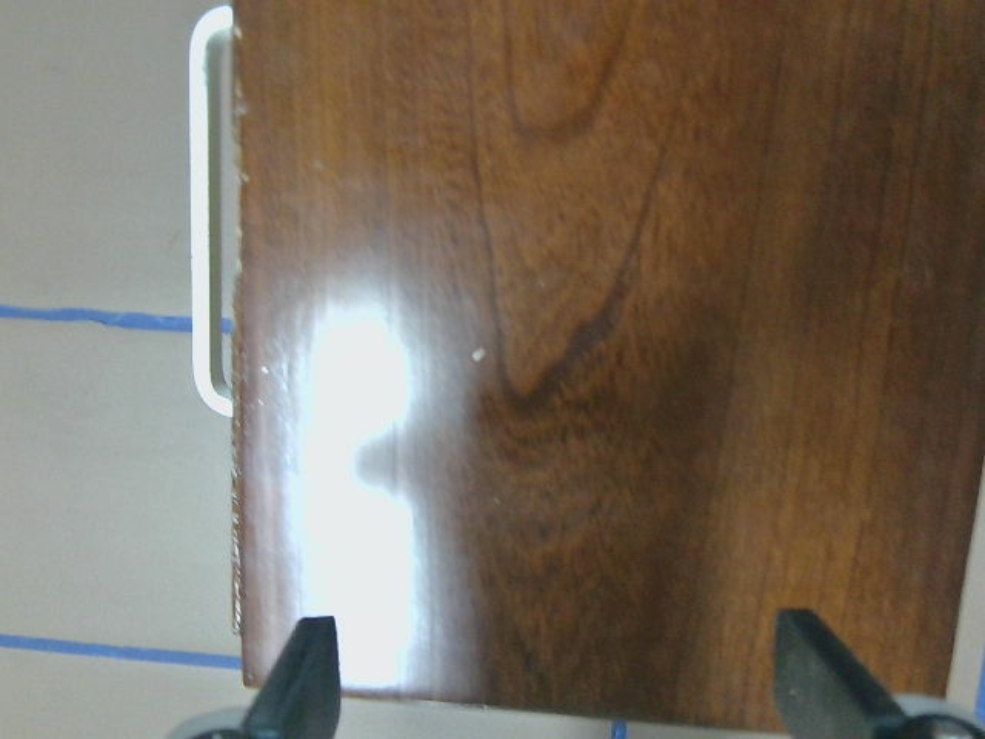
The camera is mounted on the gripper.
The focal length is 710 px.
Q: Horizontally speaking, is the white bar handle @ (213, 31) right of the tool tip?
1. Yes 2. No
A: 2
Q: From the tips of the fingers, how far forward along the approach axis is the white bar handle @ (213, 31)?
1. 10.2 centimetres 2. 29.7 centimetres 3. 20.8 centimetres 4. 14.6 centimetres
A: 4
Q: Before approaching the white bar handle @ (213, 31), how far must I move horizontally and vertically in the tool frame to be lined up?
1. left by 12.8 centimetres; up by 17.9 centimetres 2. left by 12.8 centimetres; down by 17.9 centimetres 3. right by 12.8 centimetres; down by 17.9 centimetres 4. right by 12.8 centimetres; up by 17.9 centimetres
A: 1
